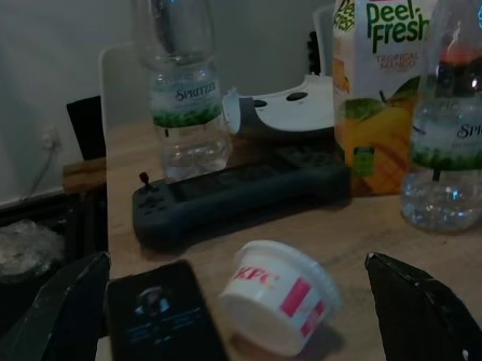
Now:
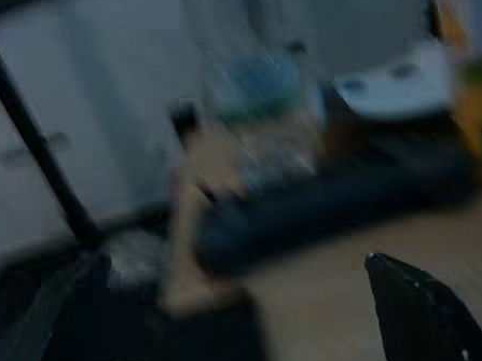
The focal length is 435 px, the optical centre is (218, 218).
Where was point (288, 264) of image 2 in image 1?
[213, 243]
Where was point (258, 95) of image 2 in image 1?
[188, 104]
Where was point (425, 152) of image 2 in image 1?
[317, 163]
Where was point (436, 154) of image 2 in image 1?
[324, 165]
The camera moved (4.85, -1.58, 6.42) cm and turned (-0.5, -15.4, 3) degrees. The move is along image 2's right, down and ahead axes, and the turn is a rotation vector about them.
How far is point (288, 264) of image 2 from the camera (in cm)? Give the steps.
In image 1: (213, 243)
Lens distortion: small
Without the rotation = (213, 243) rotated by (0.5, 15.4, -3) degrees = (334, 237)
Parallax in x = 334 - 288 = 46 px
Pixels from centre = 334 - 218 = 116 px
Depth = (focal length × move right - pixels from centre × move ahead) / parallax = (435 × 4.85 - 116 × 6.42) / 46 = (2109.75 - 744.72) / 46 = 1365.03 / 46 = 29.7 cm
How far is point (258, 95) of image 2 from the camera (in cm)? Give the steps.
In image 1: (188, 104)
Lens distortion: small
Without the rotation = (188, 104) rotated by (0.5, 15.4, -3) degrees = (300, 97)
Parallax in x = 300 - 258 = 42 px
Pixels from centre = 300 - 218 = 82 px
Depth = (focal length × move right - pixels from centre × move ahead) / parallax = (435 × 4.85 - 82 × 6.42) / 42 = (2109.75 - 526.44) / 42 = 1583.31 / 42 = 37.7 cm
